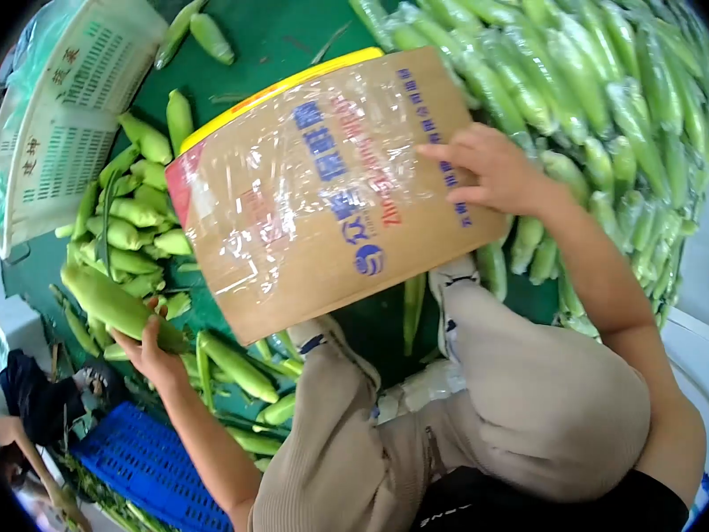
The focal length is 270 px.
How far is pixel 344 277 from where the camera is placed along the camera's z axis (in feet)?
1.175

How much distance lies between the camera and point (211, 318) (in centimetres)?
59.8

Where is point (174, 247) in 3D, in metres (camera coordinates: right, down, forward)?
(-0.402, -0.041, 0.513)

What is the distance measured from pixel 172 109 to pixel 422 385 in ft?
2.721

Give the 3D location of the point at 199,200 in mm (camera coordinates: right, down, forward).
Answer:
(-213, -90, 323)

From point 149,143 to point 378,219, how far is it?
22.24 inches

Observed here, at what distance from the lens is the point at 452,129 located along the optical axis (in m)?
0.309

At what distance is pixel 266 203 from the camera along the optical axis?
325mm

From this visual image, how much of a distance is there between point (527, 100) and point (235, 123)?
0.458m

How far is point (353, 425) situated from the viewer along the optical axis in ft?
0.993

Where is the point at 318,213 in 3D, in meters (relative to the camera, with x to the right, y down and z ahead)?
(-0.046, -0.066, 0.339)

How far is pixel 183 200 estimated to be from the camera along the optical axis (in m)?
0.322

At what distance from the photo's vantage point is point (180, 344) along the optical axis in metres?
0.329

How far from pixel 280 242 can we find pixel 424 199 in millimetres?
194

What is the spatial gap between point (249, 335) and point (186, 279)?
0.345 meters

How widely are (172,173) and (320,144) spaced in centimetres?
22.3

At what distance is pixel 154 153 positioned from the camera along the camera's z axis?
448mm

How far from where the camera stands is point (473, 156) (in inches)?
10.57
